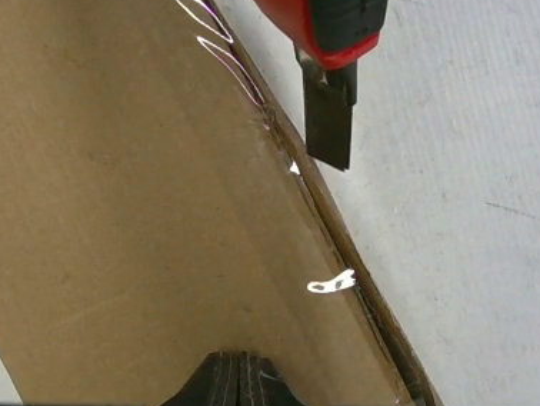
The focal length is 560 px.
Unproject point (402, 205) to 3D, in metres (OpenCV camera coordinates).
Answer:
(0.046, 0.001, 0.200)

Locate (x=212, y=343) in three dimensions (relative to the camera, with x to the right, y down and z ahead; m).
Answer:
(-0.016, 0.038, 0.150)

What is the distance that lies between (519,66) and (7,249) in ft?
0.59

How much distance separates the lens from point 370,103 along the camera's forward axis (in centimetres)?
20.1

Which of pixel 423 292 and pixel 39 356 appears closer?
pixel 39 356

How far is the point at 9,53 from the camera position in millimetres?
148

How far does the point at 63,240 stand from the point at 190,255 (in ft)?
0.11

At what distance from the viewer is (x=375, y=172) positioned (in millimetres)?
200

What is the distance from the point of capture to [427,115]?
20.2 cm

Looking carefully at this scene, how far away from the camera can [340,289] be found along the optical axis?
0.506 feet

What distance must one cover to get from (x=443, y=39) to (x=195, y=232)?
4.64 inches

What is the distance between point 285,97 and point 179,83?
0.185 ft

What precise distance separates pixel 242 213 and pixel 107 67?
54 mm

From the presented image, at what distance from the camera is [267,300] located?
0.15 metres

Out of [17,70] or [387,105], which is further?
[387,105]

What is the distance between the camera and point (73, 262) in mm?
148

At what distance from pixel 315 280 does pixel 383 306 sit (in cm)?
4.7

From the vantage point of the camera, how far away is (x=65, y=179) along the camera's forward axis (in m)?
0.15

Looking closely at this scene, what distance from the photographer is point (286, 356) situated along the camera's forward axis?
15.1cm

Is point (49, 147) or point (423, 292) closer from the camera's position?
point (49, 147)

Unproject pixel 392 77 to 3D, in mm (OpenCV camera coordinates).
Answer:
(43, -44, 202)
